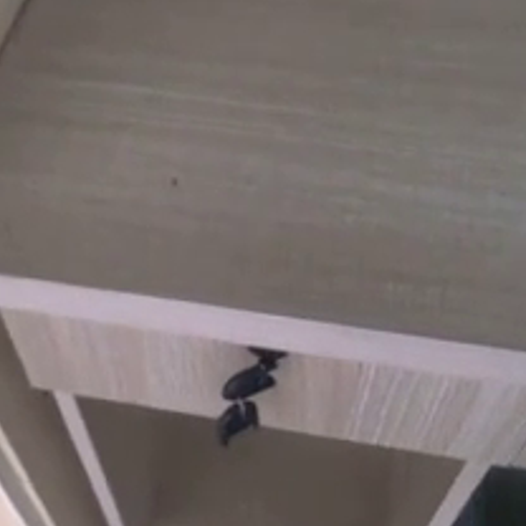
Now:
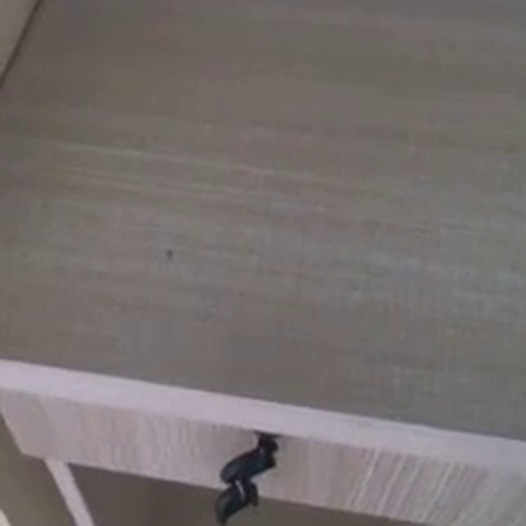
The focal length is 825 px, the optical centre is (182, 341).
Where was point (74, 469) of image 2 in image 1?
[81, 402]
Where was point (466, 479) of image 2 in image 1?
[459, 400]
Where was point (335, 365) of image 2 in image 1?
[332, 282]
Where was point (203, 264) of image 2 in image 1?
[207, 190]
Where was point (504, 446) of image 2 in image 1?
[493, 357]
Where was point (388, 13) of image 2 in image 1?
out of view
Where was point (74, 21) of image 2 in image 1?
out of view
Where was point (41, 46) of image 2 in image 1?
out of view
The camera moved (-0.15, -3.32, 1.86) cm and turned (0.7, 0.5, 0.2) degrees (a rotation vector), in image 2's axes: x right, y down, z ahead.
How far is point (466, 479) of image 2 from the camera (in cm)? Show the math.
Same point in image 1: (459, 400)
Lens distortion: small
With the camera's turn undone = (459, 400) rotated by (-0.7, -0.5, -0.2) degrees = (451, 409)
Parallax in y = 409 − 479 = -70 px
Pixels from centre = 409 − 341 = 68 px
Depth = (focal length × move down − pixels from centre × move ahead) ÷ parallax = (825 × (-3.32) − 68 × 1.86) ÷ (-70) = (-2739 − 126.48) ÷ (-70) = -2865.48 ÷ (-70) = 40.9 cm
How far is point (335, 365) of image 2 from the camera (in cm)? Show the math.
Same point in image 1: (332, 282)
Lens distortion: small
With the camera's turn undone = (332, 282) rotated by (-0.7, -0.5, -0.2) degrees = (324, 292)
Parallax in y = 292 − 365 = -73 px
Pixels from centre = 292 − 341 = -49 px
Depth = (focal length × move down − pixels from centre × move ahead) ÷ parallax = (825 × (-3.32) − (-49) × 1.86) ÷ (-73) = (-2739 − (-91.14)) ÷ (-73) = -2647.86 ÷ (-73) = 36.3 cm
